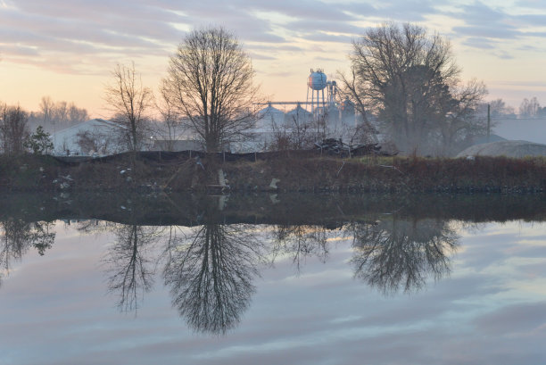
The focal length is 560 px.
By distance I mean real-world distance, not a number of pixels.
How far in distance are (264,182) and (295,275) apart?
65.6 ft

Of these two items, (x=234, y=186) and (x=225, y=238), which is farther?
(x=234, y=186)

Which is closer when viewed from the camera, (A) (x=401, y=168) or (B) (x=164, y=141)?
(A) (x=401, y=168)

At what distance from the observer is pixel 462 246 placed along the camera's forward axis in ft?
44.4

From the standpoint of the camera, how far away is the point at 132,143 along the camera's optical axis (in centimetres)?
3434

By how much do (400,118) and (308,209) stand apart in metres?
24.6

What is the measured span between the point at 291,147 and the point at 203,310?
2483 centimetres

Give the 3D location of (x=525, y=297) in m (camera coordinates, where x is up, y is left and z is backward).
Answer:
(-1.86, -4.09, -9.02)

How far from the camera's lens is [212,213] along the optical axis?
2053 centimetres

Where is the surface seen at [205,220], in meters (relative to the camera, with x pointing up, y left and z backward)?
(-1.27, 2.24, -18.52)

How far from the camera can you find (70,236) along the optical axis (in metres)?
16.1

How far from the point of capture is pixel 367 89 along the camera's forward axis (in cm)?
4444

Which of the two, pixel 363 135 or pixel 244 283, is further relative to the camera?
pixel 363 135

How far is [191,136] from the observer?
37.3 meters

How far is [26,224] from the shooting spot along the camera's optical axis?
1833cm

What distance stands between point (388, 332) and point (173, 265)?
18.8 ft

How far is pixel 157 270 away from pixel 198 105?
23.9m

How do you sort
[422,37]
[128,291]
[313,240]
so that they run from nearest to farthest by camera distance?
[128,291] → [313,240] → [422,37]

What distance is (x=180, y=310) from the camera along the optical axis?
8.50 metres

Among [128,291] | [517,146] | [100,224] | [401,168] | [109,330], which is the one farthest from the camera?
[517,146]

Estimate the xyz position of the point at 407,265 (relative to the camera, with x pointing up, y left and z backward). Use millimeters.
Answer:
(-1679, -2717, -11289)

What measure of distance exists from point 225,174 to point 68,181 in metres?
9.03

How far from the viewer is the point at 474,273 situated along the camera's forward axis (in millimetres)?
10727
